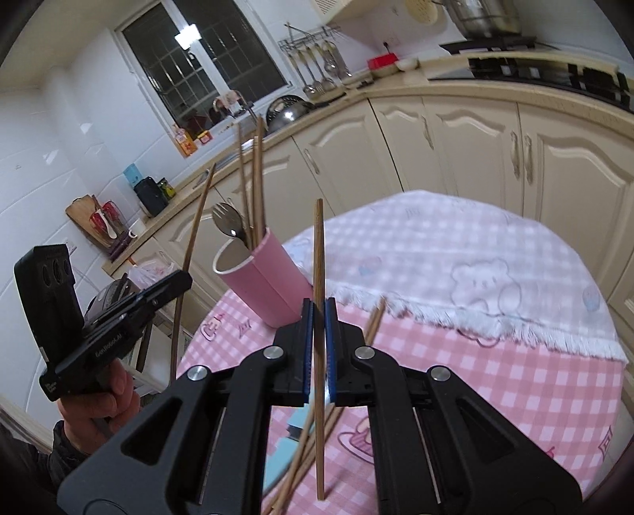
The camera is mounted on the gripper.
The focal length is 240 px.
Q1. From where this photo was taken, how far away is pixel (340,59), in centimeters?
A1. The camera is 135.3 cm from pixel (340,59).

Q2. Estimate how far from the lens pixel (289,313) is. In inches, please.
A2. 11.2 in, roughly.

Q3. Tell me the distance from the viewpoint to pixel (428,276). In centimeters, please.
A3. The depth is 24.8 cm.

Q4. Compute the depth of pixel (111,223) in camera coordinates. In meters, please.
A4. Estimated at 1.051 m.

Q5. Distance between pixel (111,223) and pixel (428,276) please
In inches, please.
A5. Around 61.8 in.

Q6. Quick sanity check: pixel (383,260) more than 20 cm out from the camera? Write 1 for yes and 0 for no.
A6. 1

